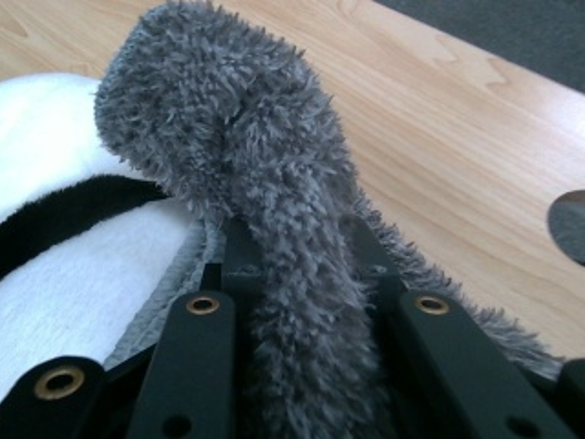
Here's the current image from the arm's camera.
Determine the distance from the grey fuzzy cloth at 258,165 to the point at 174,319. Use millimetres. About 39 mm.
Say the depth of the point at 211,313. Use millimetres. About 68 mm.
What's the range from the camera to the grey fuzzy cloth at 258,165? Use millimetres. About 88 mm.
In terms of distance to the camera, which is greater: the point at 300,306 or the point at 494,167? The point at 494,167.
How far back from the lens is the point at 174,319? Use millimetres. About 66 mm.
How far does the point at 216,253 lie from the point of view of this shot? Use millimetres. About 102 mm.
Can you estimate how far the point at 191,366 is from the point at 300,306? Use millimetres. About 25 mm.
